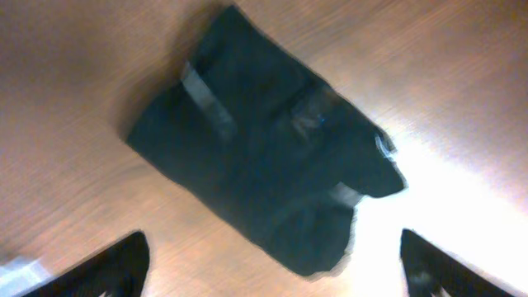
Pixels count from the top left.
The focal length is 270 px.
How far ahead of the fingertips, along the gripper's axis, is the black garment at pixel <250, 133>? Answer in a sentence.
The along-axis distance from the fingertips to the black garment at pixel <250, 133> works out to 0.118 m.
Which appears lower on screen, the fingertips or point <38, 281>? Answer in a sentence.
Point <38, 281> is lower in the image.
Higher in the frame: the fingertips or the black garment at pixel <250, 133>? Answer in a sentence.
In the frame, the black garment at pixel <250, 133> appears higher than the fingertips.
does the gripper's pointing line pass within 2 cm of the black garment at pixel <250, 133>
yes
